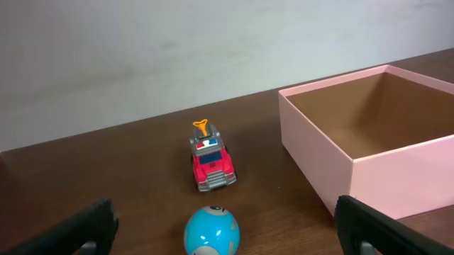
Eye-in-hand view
Based on the image, is the toy truck more than 10 cm across? Reply YES or NO.
NO
Regarding the picture, is the toy truck down or up from the blue ball?
Up
